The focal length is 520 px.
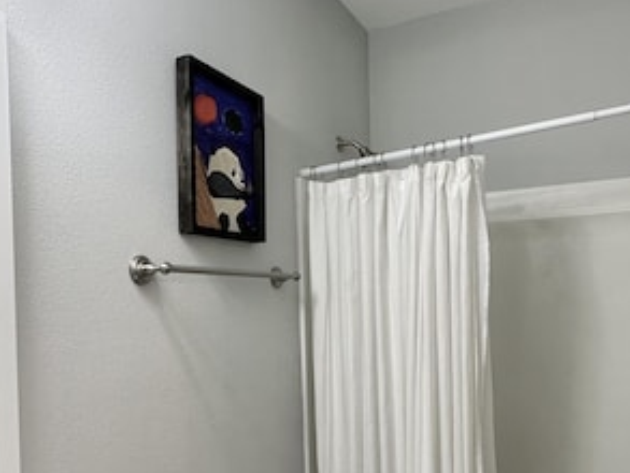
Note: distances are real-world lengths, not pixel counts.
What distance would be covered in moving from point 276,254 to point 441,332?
0.56m

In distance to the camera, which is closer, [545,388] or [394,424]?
[394,424]

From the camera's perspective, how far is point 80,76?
42.7 inches

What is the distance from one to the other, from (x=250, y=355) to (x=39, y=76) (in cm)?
85

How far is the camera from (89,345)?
1017 mm

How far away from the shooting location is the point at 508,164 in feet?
7.03

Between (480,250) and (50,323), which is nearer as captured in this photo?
(50,323)

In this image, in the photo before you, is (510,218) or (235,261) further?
(510,218)

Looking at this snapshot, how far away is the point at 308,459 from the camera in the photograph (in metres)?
1.65

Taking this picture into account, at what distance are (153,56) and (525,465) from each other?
75.4 inches

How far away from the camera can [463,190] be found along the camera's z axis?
4.84ft

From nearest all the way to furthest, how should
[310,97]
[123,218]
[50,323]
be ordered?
[50,323] → [123,218] → [310,97]

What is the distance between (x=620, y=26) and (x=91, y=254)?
2005 millimetres

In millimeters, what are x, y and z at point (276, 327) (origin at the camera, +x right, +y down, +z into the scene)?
(-119, 298, 1589)

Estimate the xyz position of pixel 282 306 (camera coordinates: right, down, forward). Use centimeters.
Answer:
(-10, 24, 163)

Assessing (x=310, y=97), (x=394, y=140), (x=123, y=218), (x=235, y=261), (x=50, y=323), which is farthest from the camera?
(x=394, y=140)

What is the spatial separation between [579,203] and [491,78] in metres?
0.62

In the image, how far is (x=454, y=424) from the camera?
1.39 meters

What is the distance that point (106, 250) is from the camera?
1.08 m

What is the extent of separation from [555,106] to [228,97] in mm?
1339

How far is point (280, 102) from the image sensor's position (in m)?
1.72

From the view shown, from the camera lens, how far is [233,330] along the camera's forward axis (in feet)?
4.61

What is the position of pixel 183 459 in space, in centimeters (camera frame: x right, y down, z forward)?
(-32, 55, 119)
